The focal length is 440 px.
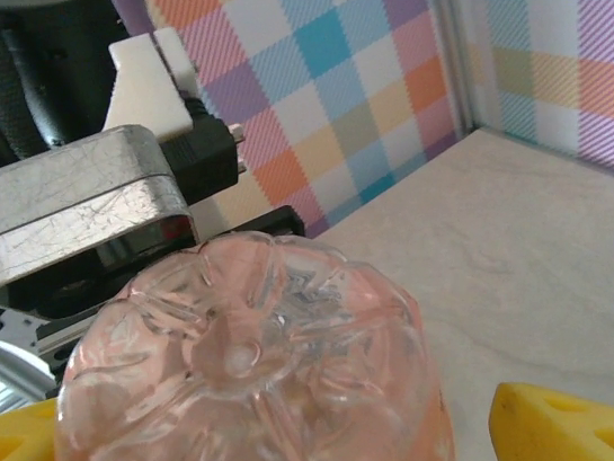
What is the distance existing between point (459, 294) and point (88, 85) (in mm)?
587

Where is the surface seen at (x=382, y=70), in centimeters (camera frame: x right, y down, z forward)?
(14.2, -30.0, 83.9)

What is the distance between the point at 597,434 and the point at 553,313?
0.57 metres

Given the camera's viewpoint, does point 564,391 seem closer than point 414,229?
Yes

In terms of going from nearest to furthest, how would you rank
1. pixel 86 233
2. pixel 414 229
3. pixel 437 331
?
pixel 86 233
pixel 437 331
pixel 414 229

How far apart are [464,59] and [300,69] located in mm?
342

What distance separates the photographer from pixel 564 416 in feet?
0.24

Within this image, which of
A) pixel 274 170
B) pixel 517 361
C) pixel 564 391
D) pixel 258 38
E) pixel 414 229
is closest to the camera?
pixel 564 391

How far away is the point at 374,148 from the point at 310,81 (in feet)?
0.67

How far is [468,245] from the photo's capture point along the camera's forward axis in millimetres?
703

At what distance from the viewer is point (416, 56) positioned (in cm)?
85.8

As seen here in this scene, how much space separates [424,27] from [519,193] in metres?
0.36

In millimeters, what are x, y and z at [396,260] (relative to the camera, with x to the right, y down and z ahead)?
(148, 51, 739)

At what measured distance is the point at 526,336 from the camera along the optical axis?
55.3 centimetres

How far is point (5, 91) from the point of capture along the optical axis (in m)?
0.16

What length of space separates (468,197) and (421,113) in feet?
0.78

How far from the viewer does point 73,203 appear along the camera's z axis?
83 mm

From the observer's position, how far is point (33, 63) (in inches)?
5.66

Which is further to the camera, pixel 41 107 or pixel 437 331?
pixel 437 331

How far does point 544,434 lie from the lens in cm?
7.4

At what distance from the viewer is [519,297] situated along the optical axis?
598 millimetres

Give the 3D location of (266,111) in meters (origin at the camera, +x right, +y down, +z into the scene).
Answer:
(-0.071, -0.208, 0.777)

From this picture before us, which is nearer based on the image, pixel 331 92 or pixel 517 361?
pixel 517 361
